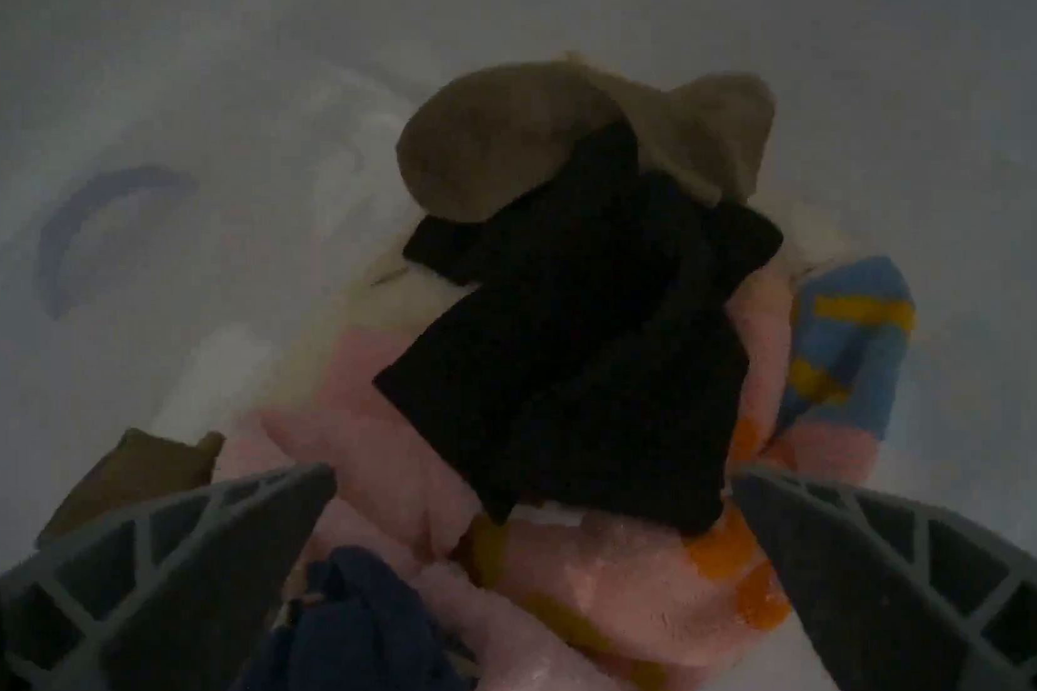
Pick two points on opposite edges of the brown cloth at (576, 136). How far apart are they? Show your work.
Real size: about 17.5 cm
Edges: (396, 149), (772, 123)
Apparent size = sqrt((772 - 396)^2 + (149 - 123)^2) = 377 px
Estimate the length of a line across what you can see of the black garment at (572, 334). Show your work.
Real size: about 15.6 cm
Edges: (536, 498), (620, 123)
Apparent size = sqrt((620 - 536)^2 + (498 - 123)^2) = 384 px
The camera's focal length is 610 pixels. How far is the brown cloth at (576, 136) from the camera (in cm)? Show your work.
Depth = focal length * real size / apparent size = 610 * 17.5 / 377 = 28.3 cm
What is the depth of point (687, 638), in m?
0.214
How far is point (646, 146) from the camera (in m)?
0.247
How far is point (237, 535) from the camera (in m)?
0.079
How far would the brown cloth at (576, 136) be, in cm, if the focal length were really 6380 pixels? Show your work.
Depth = focal length * real size / apparent size = 6380 * 17.5 / 377 = 296.2 cm
